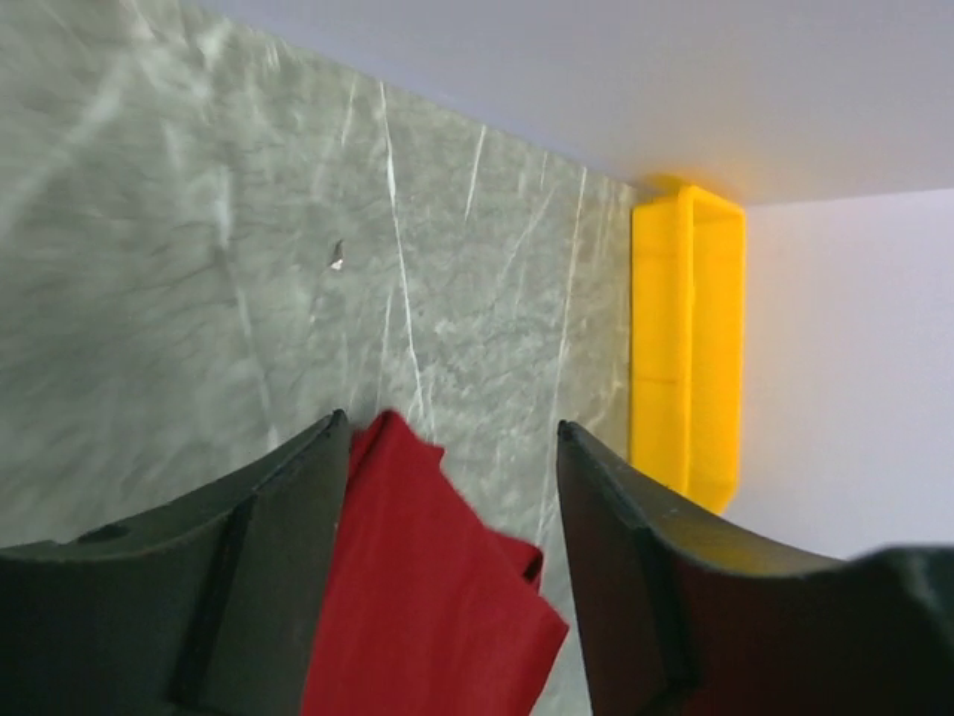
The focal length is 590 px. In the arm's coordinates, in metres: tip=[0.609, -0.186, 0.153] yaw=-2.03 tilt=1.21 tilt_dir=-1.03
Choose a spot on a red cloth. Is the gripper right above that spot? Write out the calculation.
Red cloth: at (436, 625)
Where the gripper would land: (185, 409)
Error right in the picture ≈ 0.133 m
Error up in the picture ≈ -0.122 m
Picture right, in the arm's axes = (cos(yaw), sin(yaw)) = (cos(-2.03), sin(-2.03)) = (-0.443, -0.896)
Picture up, in the arm's axes = (-sin(yaw), cos(yaw)) = (0.896, -0.443)
Move = error right × picture right + error up × picture up = 0.133 × (-0.443, -0.896) + (-0.122) × (0.896, -0.443) = (-0.168, -0.065) m
Target = tip + move = (0.609, -0.186) + (-0.168, -0.065) = (0.441, -0.251) m
Length of the move = √((-0.168)² + (-0.065)²) = 0.180 m
Lined up (within 0.02 m)? 0.180 ≥ 0.02, so no
